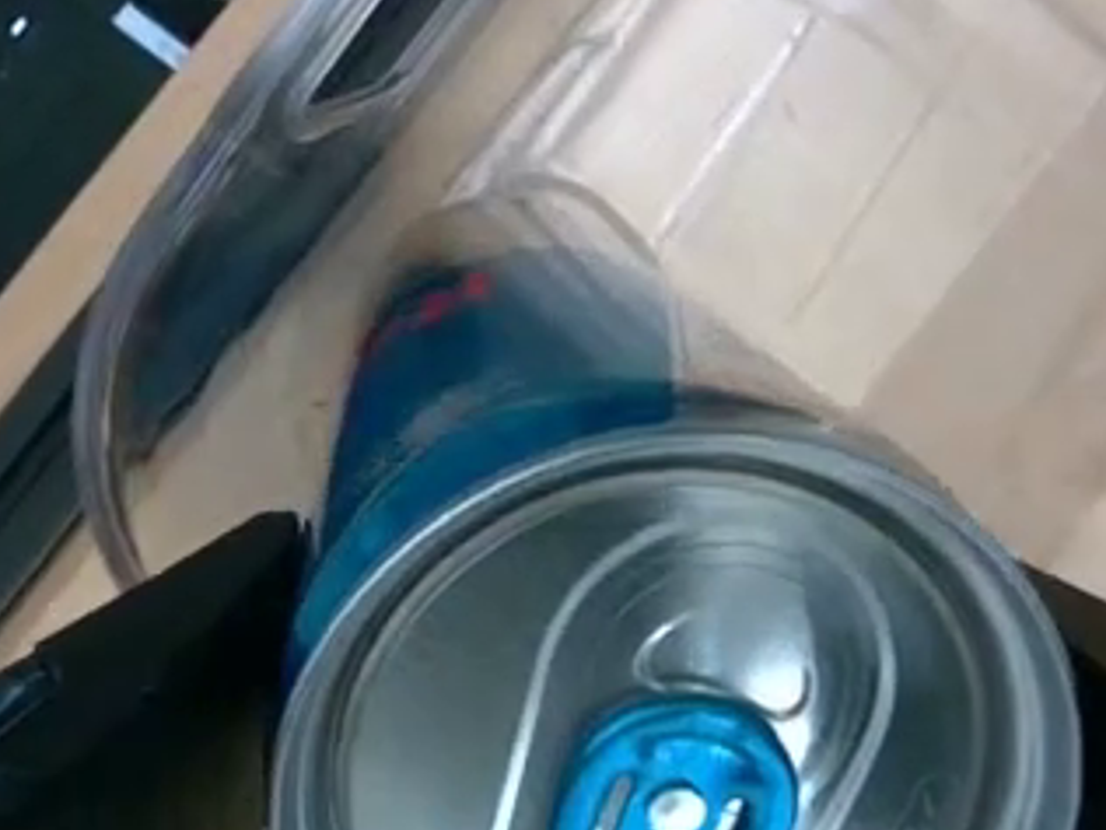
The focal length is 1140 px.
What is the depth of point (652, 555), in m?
0.073
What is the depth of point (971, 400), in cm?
20.9
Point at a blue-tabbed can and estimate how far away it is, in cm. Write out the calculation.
Pixel: (670, 733)
Opposite edges: (309, 588), (1027, 588)
Apparent size = 1027 - 309 = 718 px
True size ~ 4.6 cm
Distance = focal length * true size / apparent size = 1140 * 4.6 / 718 = 7.3 cm
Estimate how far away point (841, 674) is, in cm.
7.5
